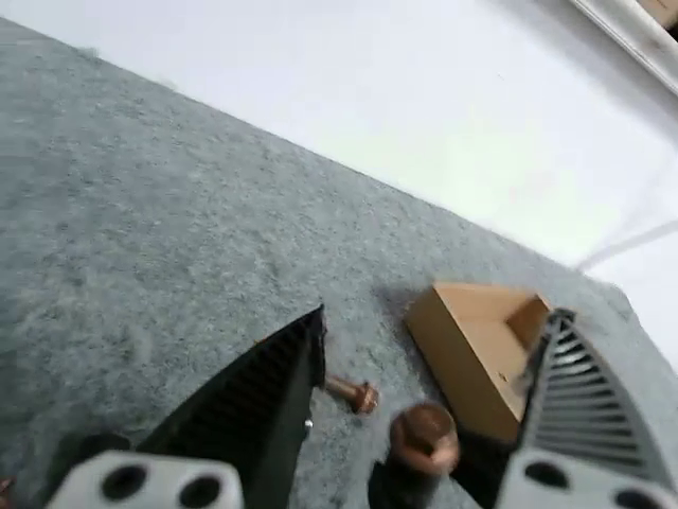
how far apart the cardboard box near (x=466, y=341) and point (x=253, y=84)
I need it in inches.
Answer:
11.4
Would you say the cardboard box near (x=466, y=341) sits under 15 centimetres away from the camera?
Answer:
no
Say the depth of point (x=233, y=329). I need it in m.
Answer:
0.268
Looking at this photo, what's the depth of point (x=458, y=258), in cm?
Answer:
50.1
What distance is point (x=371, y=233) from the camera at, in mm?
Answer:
433
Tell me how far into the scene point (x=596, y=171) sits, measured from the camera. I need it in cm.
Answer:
58.5
